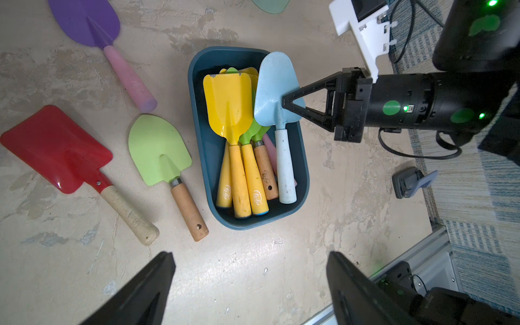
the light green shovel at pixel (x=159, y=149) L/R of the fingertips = Left.
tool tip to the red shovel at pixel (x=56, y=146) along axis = 14.0 centimetres.
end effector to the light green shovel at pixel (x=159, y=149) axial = 18.6 centimetres.
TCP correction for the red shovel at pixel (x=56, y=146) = Left by 23.6 centimetres; up by 0.0 centimetres.
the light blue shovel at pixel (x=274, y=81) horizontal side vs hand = Right.
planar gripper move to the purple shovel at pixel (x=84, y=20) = Left by 23.0 centimetres; up by 13.5 centimetres.
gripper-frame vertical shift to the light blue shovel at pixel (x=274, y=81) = Up by 6.3 centimetres.
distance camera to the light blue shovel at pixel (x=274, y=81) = 25.2 centimetres.
